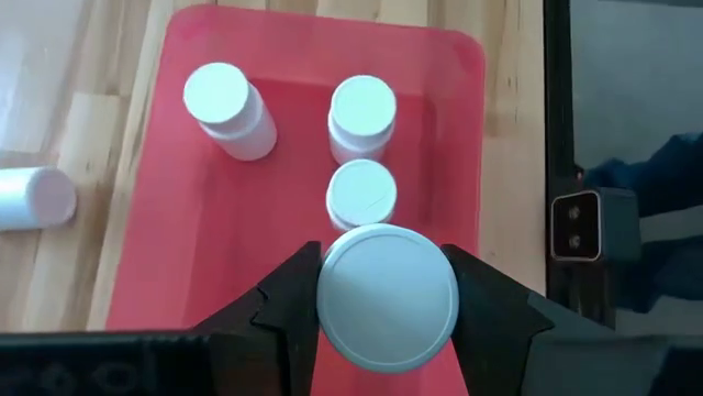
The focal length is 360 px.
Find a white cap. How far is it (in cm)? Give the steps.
Position in the image: (387, 285)
Endpoints: (388, 224), (388, 372)
Size in the image = 372 - 224 = 148 px
Actual size ≈ 3.5 cm
Depth = focal length * actual size / size in the image = 360 * 3.5 / 148 = 8.5 cm
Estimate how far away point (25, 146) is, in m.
0.259
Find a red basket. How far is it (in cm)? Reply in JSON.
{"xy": [227, 213], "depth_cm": 25.4}
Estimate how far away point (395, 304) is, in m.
0.086
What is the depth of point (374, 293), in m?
0.087
